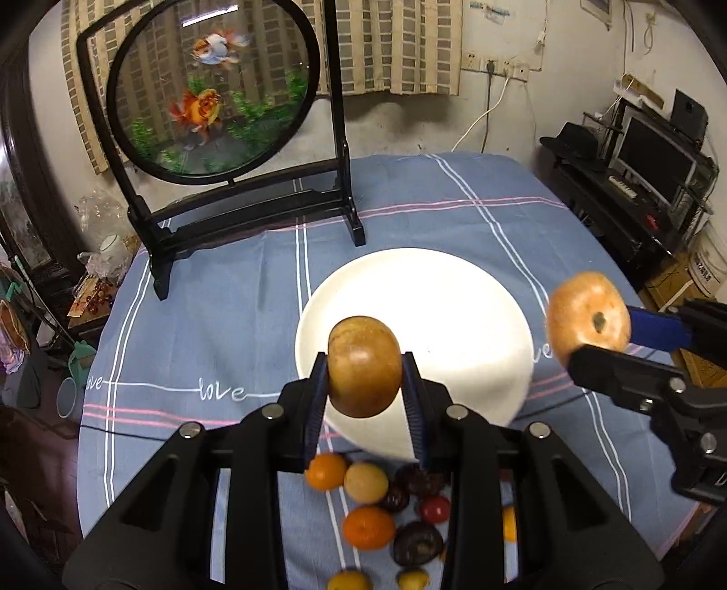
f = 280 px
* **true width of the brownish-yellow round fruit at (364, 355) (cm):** 3.1
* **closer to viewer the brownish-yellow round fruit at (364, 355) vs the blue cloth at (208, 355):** brownish-yellow round fruit
